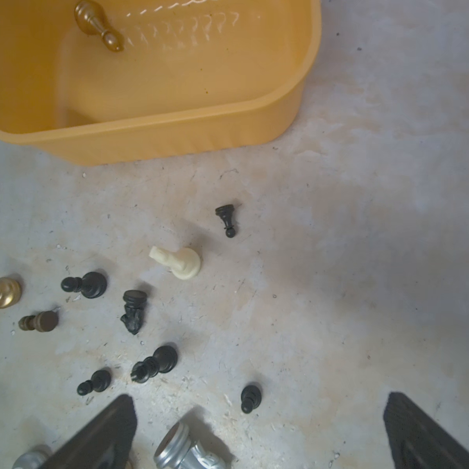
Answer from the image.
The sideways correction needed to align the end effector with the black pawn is 9 mm to the left.
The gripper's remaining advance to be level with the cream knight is 99 mm.
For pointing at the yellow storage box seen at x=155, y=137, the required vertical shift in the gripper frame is up.
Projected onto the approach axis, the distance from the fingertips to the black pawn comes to 62 mm.
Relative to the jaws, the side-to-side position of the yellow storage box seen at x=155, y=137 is 77 mm to the left.
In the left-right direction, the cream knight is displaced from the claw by 59 mm to the left.
